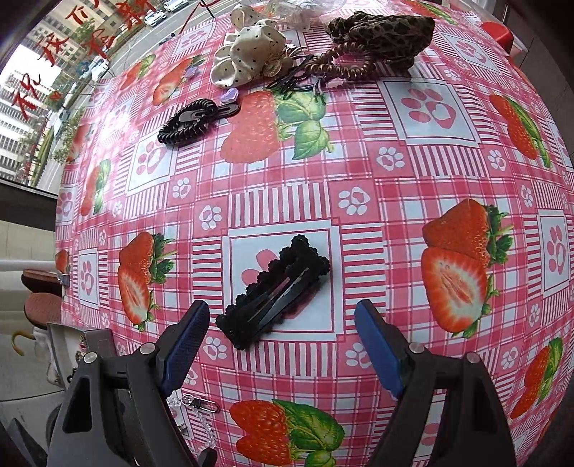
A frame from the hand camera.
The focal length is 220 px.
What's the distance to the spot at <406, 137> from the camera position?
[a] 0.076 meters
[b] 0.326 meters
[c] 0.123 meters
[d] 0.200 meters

[c] 0.123 meters

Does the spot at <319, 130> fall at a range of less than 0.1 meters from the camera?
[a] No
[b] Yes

[a] No

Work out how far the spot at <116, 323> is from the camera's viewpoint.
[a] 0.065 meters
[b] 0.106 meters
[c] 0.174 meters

[c] 0.174 meters

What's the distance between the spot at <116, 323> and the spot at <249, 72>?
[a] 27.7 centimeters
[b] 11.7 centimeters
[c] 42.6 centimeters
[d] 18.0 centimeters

[a] 27.7 centimeters

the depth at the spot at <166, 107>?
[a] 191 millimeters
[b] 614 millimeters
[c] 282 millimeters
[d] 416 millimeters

[a] 191 millimeters

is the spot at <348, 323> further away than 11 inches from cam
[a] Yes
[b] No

[b] No

